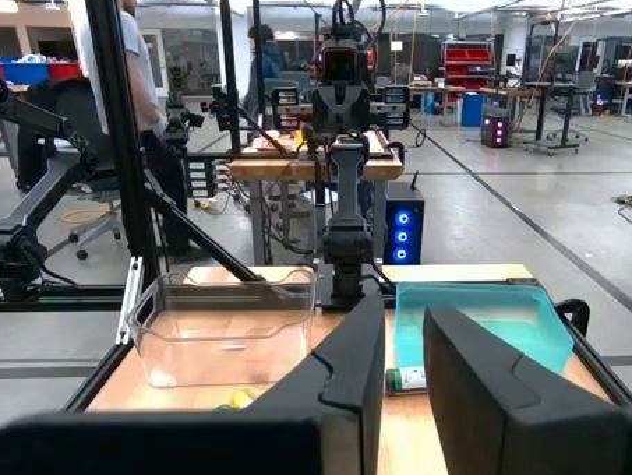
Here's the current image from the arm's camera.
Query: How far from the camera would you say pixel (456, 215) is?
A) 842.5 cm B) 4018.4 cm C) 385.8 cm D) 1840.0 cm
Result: C
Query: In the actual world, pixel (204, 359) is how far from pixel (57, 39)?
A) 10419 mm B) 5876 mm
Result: B
